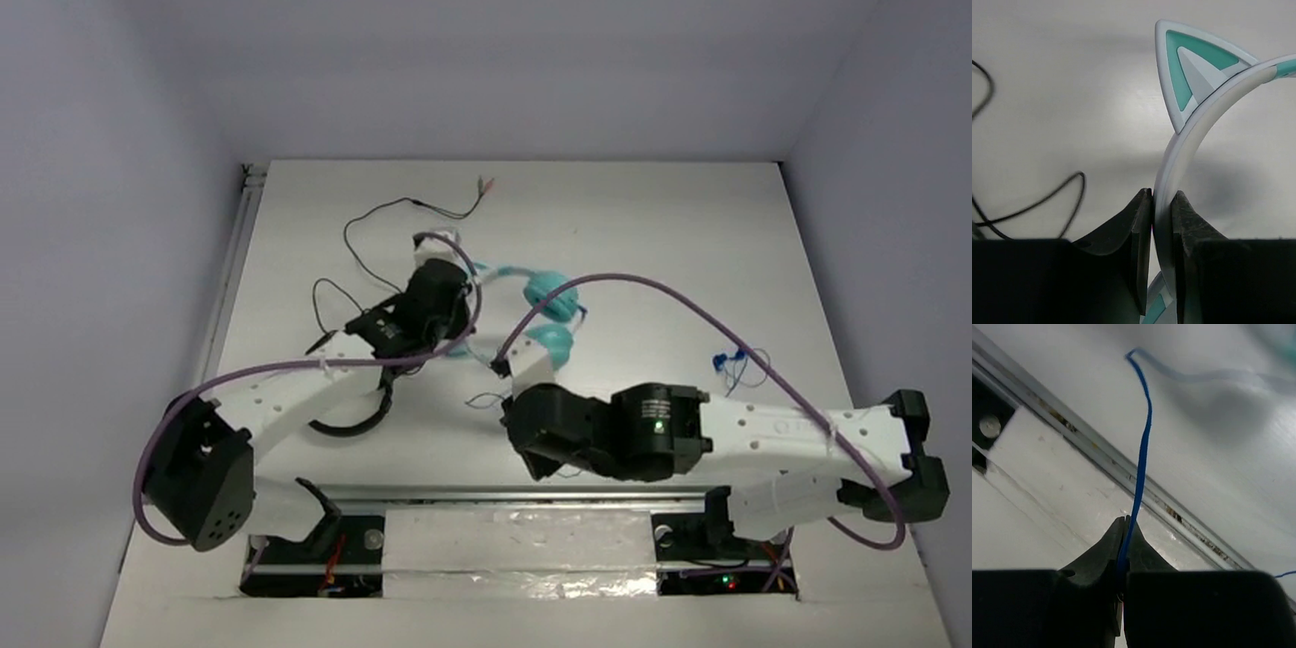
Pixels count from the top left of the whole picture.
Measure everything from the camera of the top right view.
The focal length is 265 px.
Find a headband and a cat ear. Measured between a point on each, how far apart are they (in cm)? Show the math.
Headband: pixel (1224, 87), depth ≈ 12.3 cm
Cat ear: pixel (1188, 68), depth ≈ 12.4 cm
Gap in the image plane ≈ 1.9 cm
Depth gap = 12.4 - 12.3 = 0.1 cm
Total distance = √(gap in the image plane² + depth gap²) = √(1.9² + 0.1²) = 1.9 cm
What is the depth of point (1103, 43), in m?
0.263
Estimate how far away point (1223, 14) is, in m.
0.295
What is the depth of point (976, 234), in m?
0.208
